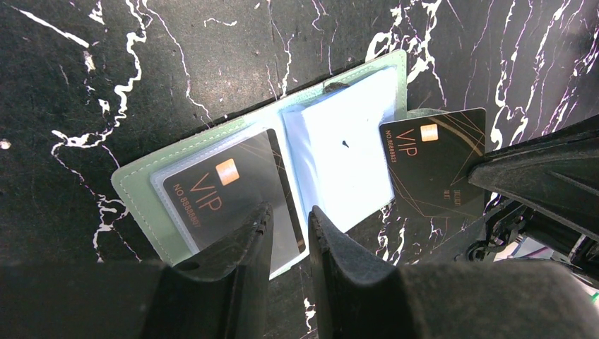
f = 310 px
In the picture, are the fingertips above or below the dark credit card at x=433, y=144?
below
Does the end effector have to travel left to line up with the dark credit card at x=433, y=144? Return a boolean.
false
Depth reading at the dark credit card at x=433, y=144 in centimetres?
about 17.5 centimeters
